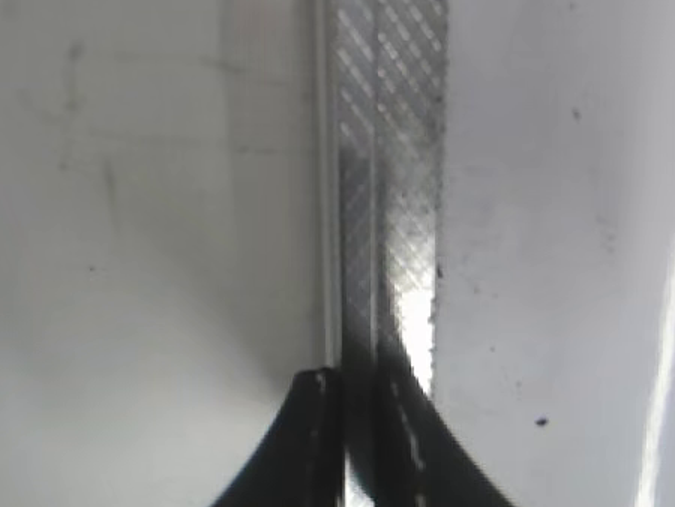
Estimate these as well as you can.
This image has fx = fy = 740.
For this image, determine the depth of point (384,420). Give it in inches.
3.9 in.
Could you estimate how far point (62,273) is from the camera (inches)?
4.5 in.
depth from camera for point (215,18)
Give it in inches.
4.1 in.
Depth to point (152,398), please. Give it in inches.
4.9 in.
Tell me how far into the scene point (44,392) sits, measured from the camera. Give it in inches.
4.7 in.
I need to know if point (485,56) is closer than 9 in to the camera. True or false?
True.
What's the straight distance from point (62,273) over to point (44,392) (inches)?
0.8 in.
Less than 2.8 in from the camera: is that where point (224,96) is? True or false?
False.
